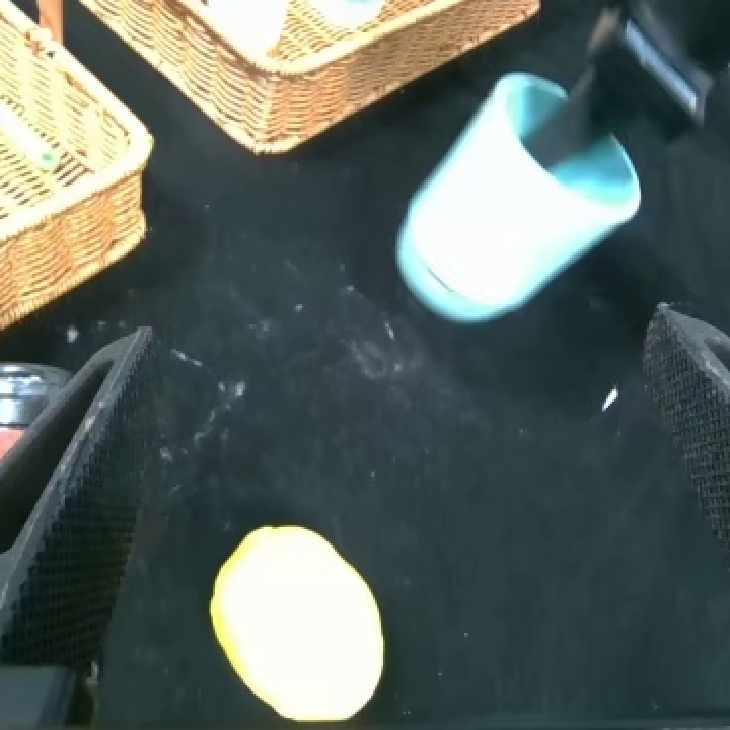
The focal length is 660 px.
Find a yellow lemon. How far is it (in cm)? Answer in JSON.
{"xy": [293, 607], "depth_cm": 25.2}
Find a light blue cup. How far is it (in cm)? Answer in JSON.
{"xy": [509, 220], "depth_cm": 27.4}
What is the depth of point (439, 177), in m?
0.299
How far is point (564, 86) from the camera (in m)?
0.585
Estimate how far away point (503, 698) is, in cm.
30.4
